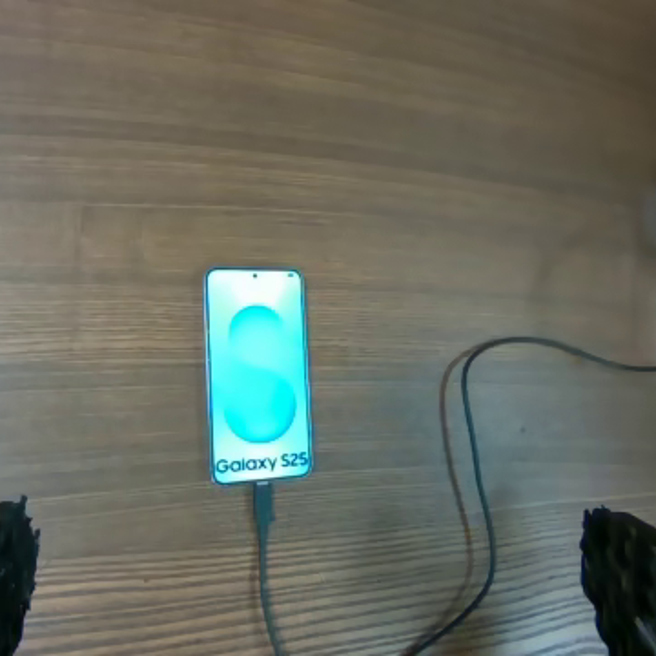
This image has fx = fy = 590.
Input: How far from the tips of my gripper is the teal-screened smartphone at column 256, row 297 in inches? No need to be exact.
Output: 13 inches
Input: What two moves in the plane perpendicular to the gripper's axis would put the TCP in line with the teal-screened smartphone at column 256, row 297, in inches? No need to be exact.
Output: left: 2 inches, down: 4 inches
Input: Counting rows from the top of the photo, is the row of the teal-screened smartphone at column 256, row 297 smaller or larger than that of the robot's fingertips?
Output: smaller
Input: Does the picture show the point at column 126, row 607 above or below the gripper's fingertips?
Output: below
